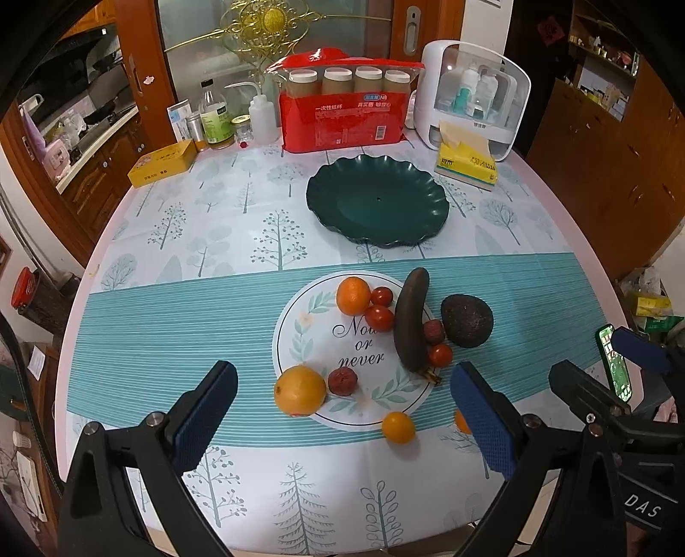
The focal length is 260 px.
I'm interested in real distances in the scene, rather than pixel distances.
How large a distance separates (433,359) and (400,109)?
517 millimetres

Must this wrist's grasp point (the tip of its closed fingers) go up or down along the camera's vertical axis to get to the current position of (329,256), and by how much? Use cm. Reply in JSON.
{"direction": "up", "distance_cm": 8.2}

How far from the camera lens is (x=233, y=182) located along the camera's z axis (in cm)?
47.5

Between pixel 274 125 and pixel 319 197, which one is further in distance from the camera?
pixel 274 125

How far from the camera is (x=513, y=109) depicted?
1.349 ft

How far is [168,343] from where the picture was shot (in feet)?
0.97

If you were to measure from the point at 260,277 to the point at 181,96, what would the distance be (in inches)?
24.85

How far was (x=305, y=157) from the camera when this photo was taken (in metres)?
0.52

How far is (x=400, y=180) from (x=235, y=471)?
1.717 feet

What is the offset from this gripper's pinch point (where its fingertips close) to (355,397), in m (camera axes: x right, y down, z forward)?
(0.017, 0.083, 0.141)

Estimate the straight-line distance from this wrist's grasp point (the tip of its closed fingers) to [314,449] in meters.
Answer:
0.17

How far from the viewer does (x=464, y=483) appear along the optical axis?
0.21 meters

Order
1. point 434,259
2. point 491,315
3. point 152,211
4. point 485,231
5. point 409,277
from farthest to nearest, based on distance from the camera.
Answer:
point 152,211 → point 485,231 → point 434,259 → point 409,277 → point 491,315

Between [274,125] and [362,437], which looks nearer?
[362,437]

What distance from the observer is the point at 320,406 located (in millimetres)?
246

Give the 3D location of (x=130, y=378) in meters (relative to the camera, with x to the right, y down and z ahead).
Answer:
(-0.291, 0.123, 0.263)

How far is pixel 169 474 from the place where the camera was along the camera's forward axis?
0.145ft

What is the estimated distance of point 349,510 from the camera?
7.97 inches

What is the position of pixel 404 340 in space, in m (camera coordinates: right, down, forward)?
(0.069, 0.055, 0.277)

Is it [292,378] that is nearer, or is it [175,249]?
[292,378]

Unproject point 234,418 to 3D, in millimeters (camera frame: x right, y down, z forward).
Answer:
(-119, 143, 253)

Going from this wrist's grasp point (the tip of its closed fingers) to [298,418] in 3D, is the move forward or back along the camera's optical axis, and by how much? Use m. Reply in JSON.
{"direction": "forward", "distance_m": 0.127}

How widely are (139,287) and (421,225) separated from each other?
0.47 m

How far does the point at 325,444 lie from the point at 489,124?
0.69 meters

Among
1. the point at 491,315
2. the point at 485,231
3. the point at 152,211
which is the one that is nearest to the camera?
the point at 491,315

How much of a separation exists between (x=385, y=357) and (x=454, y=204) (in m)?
0.32

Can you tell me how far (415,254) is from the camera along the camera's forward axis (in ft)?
1.24
